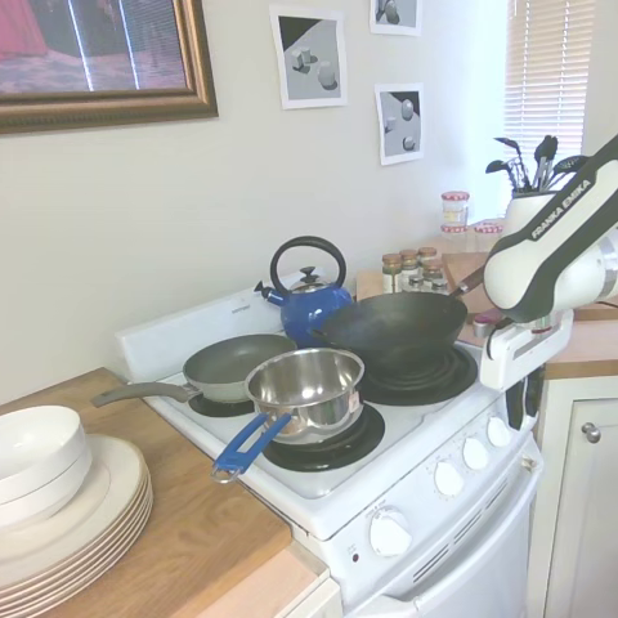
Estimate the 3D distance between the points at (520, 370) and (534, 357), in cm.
3.8
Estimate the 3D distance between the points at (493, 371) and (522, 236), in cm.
21.0
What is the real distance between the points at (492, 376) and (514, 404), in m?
0.11
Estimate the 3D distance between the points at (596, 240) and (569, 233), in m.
0.03
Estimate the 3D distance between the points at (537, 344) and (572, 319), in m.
0.09
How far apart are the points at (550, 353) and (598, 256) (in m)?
0.23
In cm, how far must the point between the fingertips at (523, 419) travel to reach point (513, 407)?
3.9
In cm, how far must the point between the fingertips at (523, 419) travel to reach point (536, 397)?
4.1
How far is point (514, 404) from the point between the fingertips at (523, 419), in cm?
4.4
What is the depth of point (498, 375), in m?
0.67
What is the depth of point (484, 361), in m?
0.68
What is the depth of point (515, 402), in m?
0.75
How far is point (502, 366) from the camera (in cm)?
66.8
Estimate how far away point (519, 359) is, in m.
0.69
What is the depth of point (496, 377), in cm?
67.3
